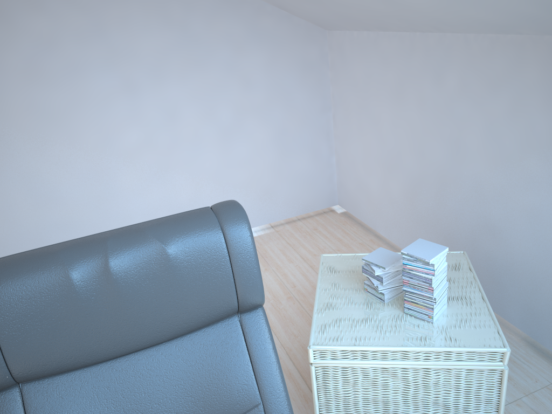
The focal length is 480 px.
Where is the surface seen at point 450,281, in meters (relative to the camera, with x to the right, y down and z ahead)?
(0.79, 0.33, 2.16)

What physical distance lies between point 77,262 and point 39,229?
2.51 m

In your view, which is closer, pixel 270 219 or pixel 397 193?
pixel 397 193

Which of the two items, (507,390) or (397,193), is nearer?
(507,390)

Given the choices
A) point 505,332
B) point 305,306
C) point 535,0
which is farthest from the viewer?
point 305,306

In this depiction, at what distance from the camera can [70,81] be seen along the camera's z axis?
313cm

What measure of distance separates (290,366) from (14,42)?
2.55 meters

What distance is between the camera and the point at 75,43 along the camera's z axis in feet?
10.1

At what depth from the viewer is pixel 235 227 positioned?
1.27 metres

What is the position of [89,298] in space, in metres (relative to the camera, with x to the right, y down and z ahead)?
(-0.45, 0.22, 1.16)

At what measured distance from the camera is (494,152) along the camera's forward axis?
7.78 ft

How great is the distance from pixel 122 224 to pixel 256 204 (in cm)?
107

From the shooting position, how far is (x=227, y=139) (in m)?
3.66

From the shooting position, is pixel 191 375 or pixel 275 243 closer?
pixel 191 375

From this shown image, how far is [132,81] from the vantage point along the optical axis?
10.7ft

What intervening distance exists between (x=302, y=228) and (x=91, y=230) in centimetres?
164

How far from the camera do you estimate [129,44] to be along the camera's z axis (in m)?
3.19

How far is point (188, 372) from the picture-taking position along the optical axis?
4.11ft

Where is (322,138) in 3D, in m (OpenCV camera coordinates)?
(0.38, -0.57, 3.96)

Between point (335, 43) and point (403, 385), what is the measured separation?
2570 millimetres

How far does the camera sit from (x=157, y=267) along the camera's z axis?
47.5 inches

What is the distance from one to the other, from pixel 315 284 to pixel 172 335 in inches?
78.7

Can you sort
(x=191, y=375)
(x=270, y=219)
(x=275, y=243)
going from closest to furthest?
(x=191, y=375)
(x=275, y=243)
(x=270, y=219)
